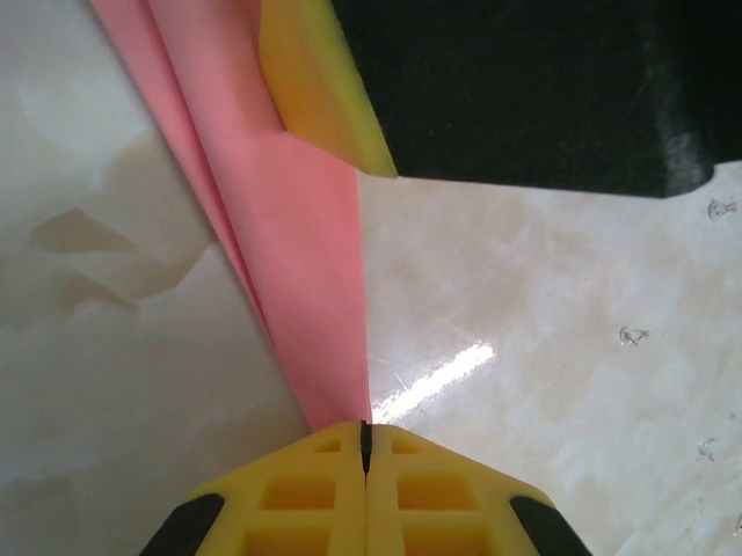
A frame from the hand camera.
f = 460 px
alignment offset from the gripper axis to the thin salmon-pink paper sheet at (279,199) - 18 mm to the left, 47 mm up
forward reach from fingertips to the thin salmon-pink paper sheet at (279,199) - 20 mm
